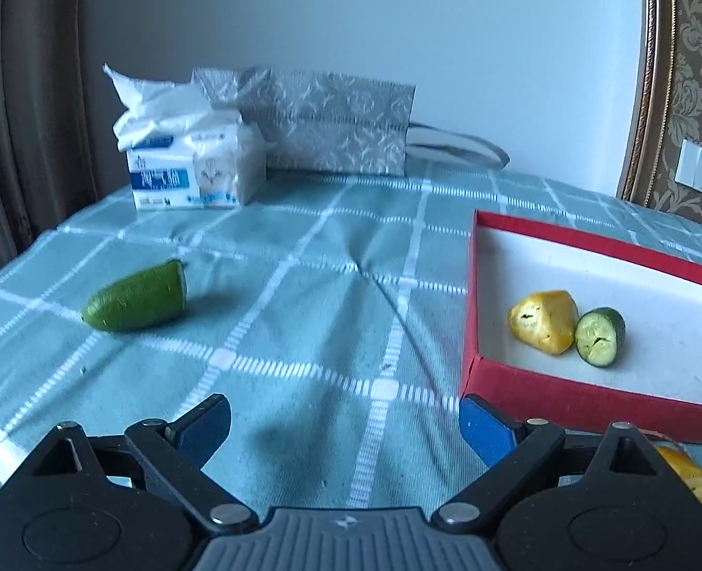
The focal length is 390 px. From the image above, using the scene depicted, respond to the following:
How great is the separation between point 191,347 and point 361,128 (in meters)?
0.353

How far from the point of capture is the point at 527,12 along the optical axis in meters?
0.526

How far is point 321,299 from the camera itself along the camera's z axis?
24.8 cm

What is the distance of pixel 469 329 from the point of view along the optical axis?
18.2 centimetres

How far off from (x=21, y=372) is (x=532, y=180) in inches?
25.34

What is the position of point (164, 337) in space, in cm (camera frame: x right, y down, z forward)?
(-11.0, 3.0, 21.1)

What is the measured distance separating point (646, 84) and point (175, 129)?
0.743 metres

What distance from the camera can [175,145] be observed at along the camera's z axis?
350mm

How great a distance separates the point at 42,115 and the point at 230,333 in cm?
82.4

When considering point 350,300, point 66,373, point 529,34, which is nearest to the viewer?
point 66,373

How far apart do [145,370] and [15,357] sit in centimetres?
10.4

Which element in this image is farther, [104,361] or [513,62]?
[513,62]

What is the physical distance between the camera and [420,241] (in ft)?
1.087

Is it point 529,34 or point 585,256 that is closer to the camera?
point 585,256

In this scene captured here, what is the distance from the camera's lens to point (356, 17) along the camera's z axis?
0.607 metres

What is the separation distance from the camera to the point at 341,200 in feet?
1.314

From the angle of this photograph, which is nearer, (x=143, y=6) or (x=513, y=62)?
(x=513, y=62)

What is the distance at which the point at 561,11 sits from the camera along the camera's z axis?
1.654 feet

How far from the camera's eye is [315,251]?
0.989ft

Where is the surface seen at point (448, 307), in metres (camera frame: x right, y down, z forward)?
(0.063, 0.014, 0.249)

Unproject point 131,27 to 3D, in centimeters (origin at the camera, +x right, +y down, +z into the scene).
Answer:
(-51.4, -62.1, 66.7)

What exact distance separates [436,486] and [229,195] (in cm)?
32.7

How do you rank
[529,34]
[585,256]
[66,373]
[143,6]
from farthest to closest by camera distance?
[143,6]
[529,34]
[585,256]
[66,373]
